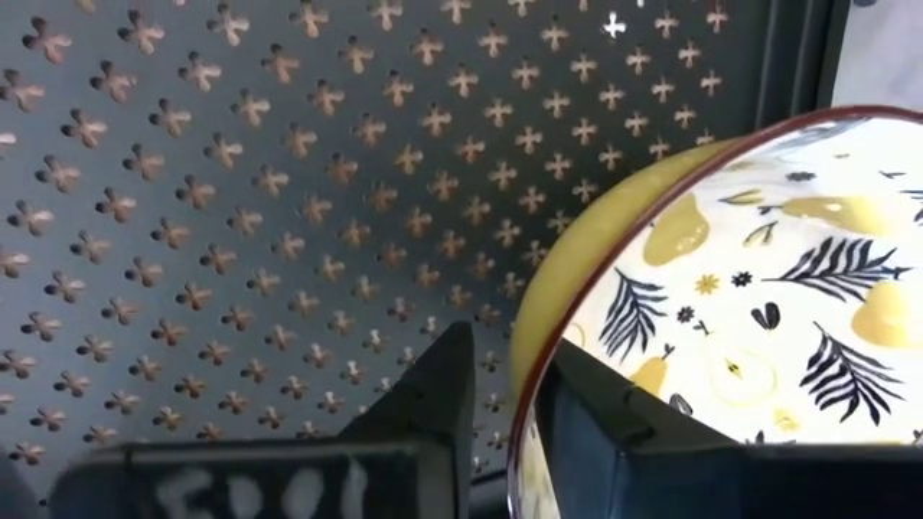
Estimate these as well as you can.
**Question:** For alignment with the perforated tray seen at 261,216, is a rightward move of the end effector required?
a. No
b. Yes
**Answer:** a

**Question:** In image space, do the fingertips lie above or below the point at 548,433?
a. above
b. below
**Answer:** a

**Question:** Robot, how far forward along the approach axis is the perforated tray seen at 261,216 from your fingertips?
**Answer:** 1.1 cm

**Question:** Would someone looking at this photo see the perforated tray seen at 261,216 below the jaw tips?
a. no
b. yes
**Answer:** a

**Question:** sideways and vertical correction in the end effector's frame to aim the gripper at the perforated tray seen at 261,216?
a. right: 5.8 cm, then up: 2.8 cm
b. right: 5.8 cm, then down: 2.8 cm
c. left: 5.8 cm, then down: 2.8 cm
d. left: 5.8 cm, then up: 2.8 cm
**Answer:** d

